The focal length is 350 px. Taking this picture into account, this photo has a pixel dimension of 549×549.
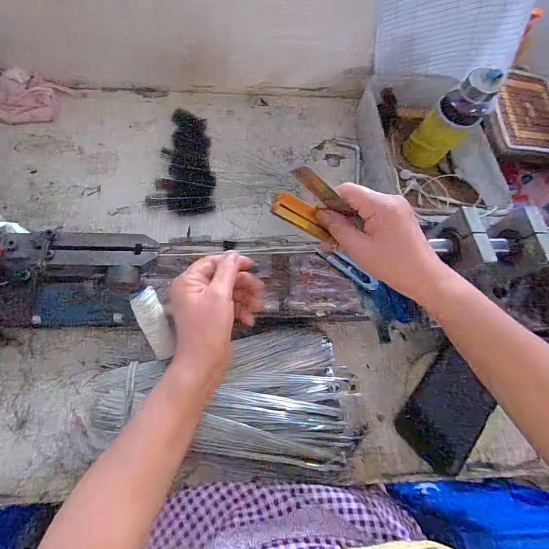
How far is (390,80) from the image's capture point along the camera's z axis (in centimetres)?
57.4

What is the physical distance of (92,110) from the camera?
1.741ft

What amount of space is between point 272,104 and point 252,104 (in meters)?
0.036

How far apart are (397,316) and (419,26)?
42.8 cm

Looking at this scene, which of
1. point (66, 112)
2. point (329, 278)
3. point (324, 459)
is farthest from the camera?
point (66, 112)

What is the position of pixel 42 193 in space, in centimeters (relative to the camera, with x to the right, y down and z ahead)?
(-35.4, -12.3, 47.6)

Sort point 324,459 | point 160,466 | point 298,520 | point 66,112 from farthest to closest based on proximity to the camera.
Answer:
1. point 66,112
2. point 324,459
3. point 298,520
4. point 160,466

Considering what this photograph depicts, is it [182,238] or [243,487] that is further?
[182,238]

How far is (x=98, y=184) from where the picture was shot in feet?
1.642

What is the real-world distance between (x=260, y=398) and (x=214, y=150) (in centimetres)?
37.6

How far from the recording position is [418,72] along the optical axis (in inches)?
22.41

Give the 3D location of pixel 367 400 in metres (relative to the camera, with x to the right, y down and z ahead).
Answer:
(0.111, 0.153, 0.484)

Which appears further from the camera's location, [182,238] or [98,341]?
[182,238]

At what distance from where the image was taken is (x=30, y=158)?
48.6 cm

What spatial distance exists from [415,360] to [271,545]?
0.279 m

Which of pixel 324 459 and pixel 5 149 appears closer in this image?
pixel 324 459

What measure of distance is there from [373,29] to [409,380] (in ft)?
1.657

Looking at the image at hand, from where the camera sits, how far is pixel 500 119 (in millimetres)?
1056

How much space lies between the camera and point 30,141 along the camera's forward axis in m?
0.493

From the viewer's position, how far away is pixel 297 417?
17.41 inches

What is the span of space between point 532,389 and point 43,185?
0.626 metres

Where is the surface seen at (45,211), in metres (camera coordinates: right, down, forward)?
(-0.340, -0.094, 0.466)

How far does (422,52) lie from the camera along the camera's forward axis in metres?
0.543
